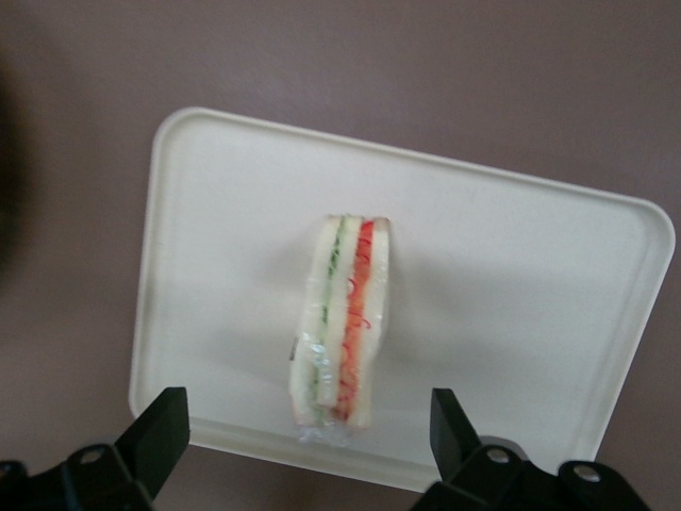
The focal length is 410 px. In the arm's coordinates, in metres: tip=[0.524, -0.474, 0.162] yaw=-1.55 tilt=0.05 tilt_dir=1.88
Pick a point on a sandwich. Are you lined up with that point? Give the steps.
Sandwich: at (346, 324)
Where the gripper would land: (330, 319)
Offset right in the image ≈ 0.010 m
Offset up in the image ≈ -0.003 m
Image right, in the arm's axes = (cos(yaw), sin(yaw)) = (cos(-1.55), sin(-1.55)) = (0.021, -1.000)
Image up, in the arm's axes = (-sin(yaw), cos(yaw)) = (1.000, 0.021)
Move = offset right × image right + offset up × image up = 0.010 × (0.021, -1.000) + (-0.003) × (1.000, 0.021) = (-0.003, -0.010) m
Goal = tip + move = (0.524, -0.474) + (-0.003, -0.010) = (0.521, -0.484) m
Length of the move = √((-0.003)² + (-0.010)²) = 0.010 m
Lined up (within 0.02 m)? 0.010 < 0.02, so yes
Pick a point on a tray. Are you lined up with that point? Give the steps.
Tray: at (512, 277)
Where the gripper would land: (330, 319)
Offset right in the image ≈ 0.133 m
Offset up in the image ≈ 0.011 m
Image right, in the arm's axes = (cos(yaw), sin(yaw)) = (cos(-1.55), sin(-1.55)) = (0.021, -1.000)
Image up, in the arm's axes = (-sin(yaw), cos(yaw)) = (1.000, 0.021)
Move = offset right × image right + offset up × image up = 0.133 × (0.021, -1.000) + 0.011 × (1.000, 0.021) = (0.014, -0.133) m
Goal = tip + move = (0.524, -0.474) + (0.014, -0.133) = (0.538, -0.607) m
Length of the move = √(0.014² + (-0.133)²) = 0.134 m
Lined up (within 0.02 m)? 0.134 ≥ 0.02, so no
